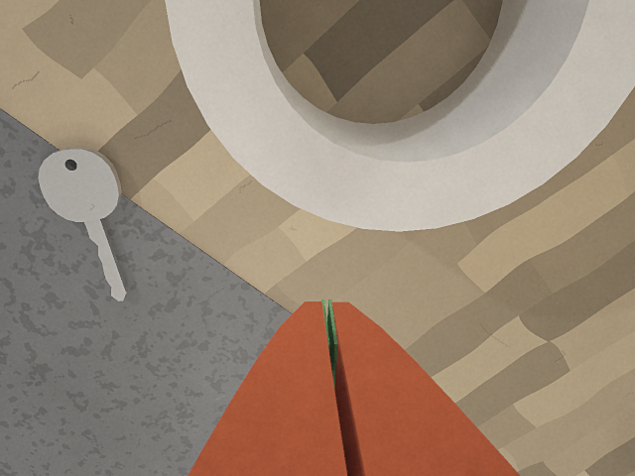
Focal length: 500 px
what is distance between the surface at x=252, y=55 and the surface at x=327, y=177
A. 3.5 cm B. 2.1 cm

A

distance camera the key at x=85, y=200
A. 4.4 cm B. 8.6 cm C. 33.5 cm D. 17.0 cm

D

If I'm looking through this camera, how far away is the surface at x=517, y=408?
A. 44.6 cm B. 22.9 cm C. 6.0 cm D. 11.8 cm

B

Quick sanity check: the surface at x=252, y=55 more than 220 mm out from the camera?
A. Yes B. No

B

